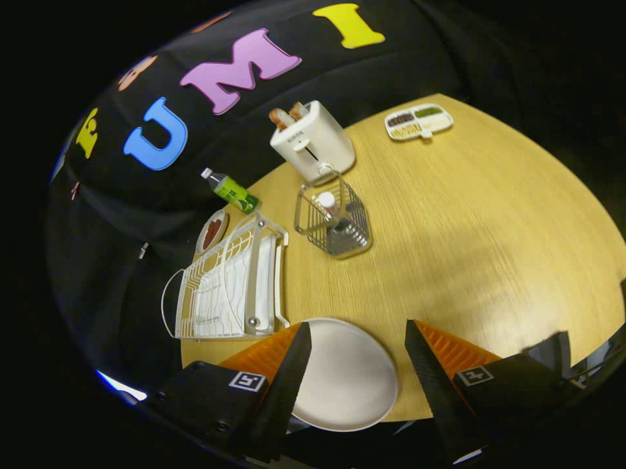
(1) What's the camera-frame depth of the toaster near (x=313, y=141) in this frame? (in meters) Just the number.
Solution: 0.370
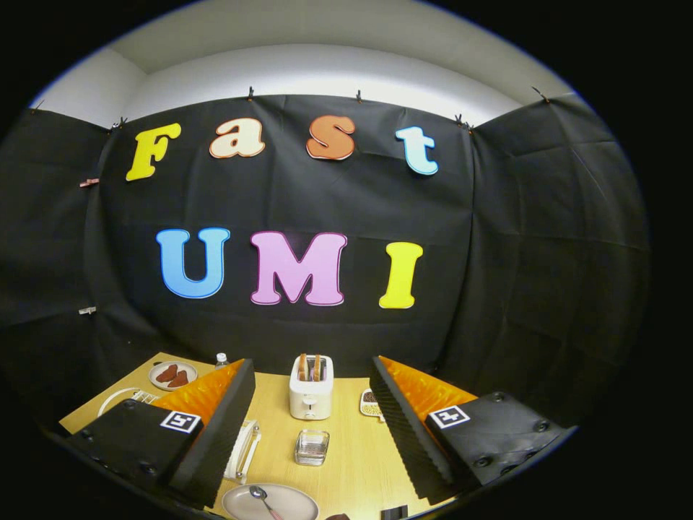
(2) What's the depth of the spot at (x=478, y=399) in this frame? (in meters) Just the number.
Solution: 0.069
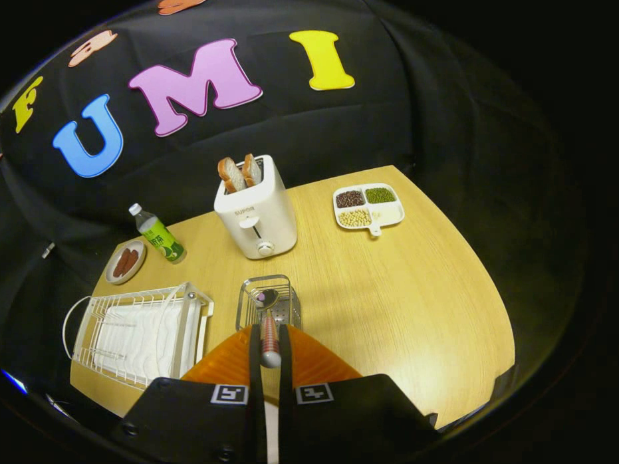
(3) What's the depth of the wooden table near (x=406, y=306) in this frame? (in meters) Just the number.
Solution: 0.304
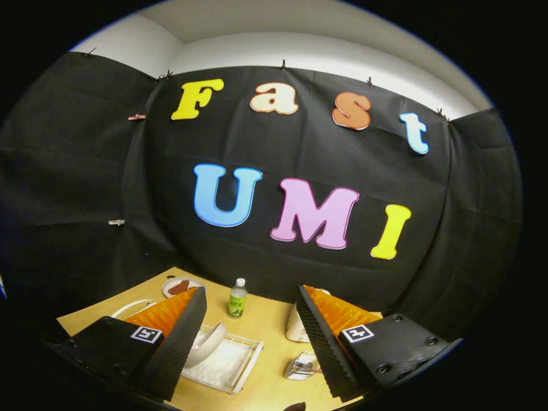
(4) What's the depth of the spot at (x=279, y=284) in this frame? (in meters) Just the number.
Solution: 0.826
